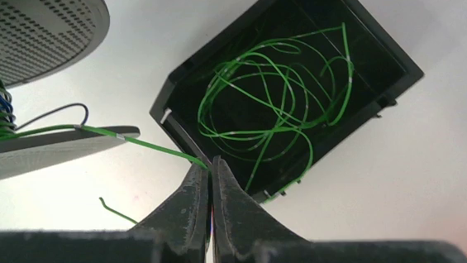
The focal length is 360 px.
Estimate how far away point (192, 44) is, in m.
0.35
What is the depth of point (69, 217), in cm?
35.8
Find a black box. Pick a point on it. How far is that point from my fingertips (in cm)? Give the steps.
Where the fingertips would meet: pixel (210, 165), depth ≈ 14.9 cm
Black box: pixel (310, 4), depth ≈ 30.6 cm
Ahead = object depth - fingertip depth = 30.6 - 14.9 = 15.7 cm
Right of the fingertips ≈ 8.4 cm
Down from the fingertips ≈ -12.0 cm
Straight-line distance = √(ahead² + right² + down²) = √(15.7² + 8.4² + (-12.0)²) = 21.5 cm
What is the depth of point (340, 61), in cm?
32.3
